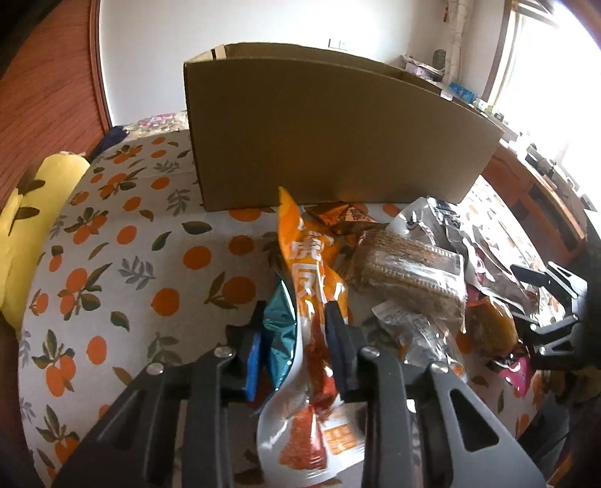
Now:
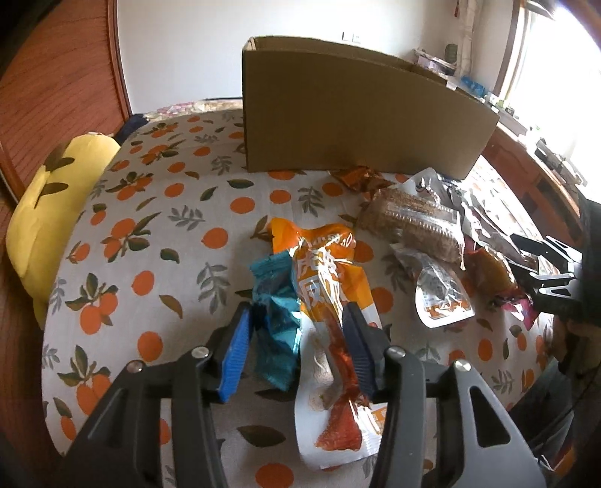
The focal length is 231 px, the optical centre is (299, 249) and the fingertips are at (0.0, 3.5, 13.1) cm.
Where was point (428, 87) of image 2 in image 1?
[422, 98]
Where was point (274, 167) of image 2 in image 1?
[236, 204]
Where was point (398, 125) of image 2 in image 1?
[389, 149]
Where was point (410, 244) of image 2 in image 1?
[400, 301]
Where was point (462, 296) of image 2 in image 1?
[456, 363]
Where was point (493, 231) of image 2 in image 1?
[498, 272]
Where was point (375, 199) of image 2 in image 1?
[360, 244]
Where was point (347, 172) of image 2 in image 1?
[326, 208]
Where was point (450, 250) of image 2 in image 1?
[449, 308]
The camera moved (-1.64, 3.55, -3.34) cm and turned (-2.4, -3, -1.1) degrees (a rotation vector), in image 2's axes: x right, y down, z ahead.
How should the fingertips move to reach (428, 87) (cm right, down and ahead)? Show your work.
Same point in image 1: (422, 98)
Lens distortion: too large to triangulate
Depth ~ 14.8 cm
Right of the camera ~ 11.8 cm
Down from the camera ~ -14.9 cm
From the fingertips = (right, down, depth) - fingertips = (11.8, -14.9, 14.8) - (0.0, 3.5, 13.1) = (11.8, -18.4, 1.7) cm
Would closing now pinch that exact spot? no
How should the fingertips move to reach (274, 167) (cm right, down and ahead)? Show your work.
Same point in image 1: (236, 204)
Lens distortion: too large to triangulate
Depth ~ 21.6 cm
Right of the camera ~ -2.4 cm
Down from the camera ~ -8.0 cm
From the fingertips = (right, down, depth) - fingertips = (-2.4, -8.0, 21.6) - (0.0, 3.5, 13.1) = (-2.4, -11.5, 8.5) cm
Would closing now pinch that exact spot? no
